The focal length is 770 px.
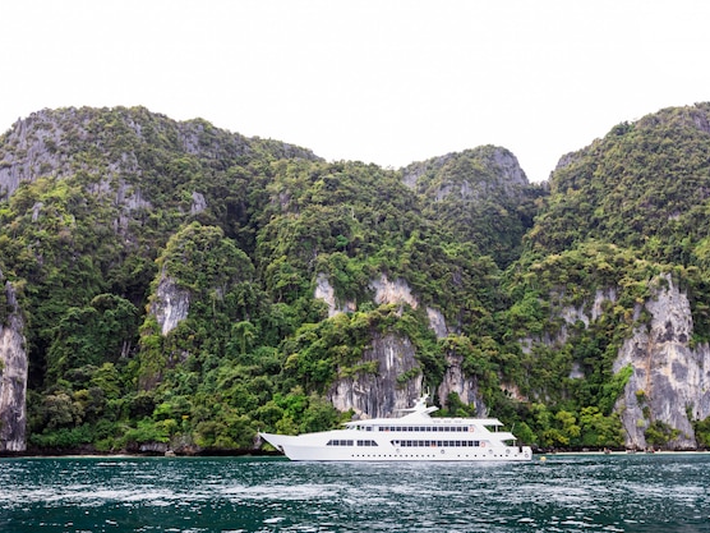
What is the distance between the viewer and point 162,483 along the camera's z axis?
49245 millimetres

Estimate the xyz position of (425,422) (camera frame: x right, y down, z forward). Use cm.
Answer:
(686, 1511, 7437)

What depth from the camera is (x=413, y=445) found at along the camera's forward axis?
7358 centimetres

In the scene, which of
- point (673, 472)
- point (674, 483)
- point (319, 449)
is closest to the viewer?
point (674, 483)

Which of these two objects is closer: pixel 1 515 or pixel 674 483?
pixel 1 515

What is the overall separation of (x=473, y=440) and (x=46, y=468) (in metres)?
38.6

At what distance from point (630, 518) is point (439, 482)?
1857 cm

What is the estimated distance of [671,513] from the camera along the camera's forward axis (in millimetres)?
35610

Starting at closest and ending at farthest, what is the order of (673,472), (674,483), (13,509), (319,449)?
(13,509)
(674,483)
(673,472)
(319,449)

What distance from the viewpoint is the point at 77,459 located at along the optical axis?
79194 mm

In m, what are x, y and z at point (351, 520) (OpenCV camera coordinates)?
(-0.13, 10.98, 33.22)

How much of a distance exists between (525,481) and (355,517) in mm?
21407

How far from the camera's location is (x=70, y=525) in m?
31.6

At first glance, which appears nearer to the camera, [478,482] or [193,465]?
[478,482]

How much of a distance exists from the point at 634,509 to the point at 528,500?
18.5ft

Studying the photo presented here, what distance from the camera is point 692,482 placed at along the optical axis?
2002 inches

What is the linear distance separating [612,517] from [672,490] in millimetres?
13936

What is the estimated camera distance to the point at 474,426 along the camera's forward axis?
75643 mm

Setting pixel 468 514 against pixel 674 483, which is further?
pixel 674 483

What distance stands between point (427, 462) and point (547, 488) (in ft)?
88.3

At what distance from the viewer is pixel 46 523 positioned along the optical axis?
32176 millimetres

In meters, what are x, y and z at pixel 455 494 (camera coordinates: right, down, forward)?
(5.70, 12.94, 43.67)

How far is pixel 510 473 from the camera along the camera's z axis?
59.5 meters
